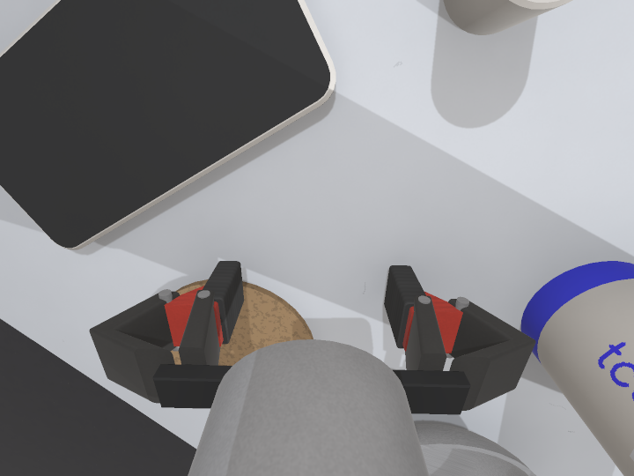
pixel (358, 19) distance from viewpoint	109 mm
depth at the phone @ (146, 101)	119 mm
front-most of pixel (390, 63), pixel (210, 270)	pixel (390, 63)
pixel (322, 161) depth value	131 mm
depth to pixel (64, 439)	1891 mm
